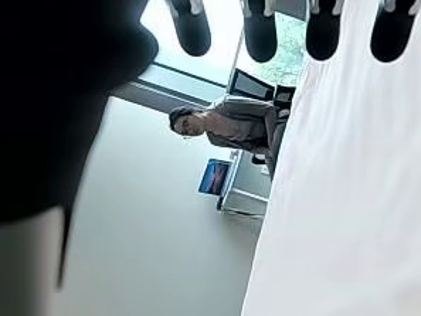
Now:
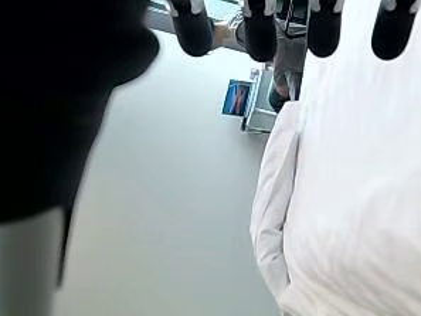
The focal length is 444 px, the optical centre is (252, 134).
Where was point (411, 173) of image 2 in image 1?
[360, 301]
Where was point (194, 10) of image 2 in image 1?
on the gripper
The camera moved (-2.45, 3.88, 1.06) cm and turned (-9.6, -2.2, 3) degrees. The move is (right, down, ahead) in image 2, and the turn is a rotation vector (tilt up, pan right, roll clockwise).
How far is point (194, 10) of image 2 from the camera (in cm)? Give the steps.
Match in image 1: it moves with the camera, so can't triangulate
Estimated depth ~ 16.5 cm
